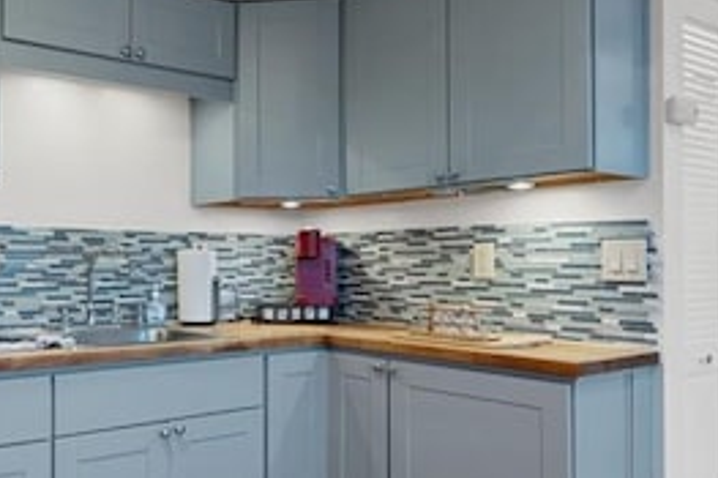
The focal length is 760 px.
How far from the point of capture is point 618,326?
2554mm

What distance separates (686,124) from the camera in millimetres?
2574

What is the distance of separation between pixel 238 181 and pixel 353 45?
70 cm

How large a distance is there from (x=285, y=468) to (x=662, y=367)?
3.96 feet

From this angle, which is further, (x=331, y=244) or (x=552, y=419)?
(x=331, y=244)

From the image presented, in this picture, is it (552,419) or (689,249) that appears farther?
(689,249)

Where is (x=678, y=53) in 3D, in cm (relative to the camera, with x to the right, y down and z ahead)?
(92, -56, 254)

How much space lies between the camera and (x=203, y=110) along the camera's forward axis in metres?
3.11

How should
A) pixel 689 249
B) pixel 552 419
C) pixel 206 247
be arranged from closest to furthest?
pixel 552 419 < pixel 689 249 < pixel 206 247

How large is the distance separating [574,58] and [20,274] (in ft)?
6.32

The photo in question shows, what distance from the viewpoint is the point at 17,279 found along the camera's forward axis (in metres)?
2.52

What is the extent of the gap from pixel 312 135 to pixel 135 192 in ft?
2.45

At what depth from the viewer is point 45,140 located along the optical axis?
2662mm

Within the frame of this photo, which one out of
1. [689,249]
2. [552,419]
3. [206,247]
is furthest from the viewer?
[206,247]

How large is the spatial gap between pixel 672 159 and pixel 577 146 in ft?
1.15

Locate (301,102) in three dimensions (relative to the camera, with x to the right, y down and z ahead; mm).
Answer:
(-254, -542, 3032)

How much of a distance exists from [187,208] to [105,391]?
1.18 metres

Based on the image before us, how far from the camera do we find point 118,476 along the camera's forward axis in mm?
2133

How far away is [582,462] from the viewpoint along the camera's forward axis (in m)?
2.17

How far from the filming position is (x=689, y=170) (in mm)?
2611

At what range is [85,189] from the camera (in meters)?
2.77

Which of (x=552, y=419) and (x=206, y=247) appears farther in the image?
(x=206, y=247)

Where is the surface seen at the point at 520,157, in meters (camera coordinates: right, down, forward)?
(0.46, -0.25, 2.49)
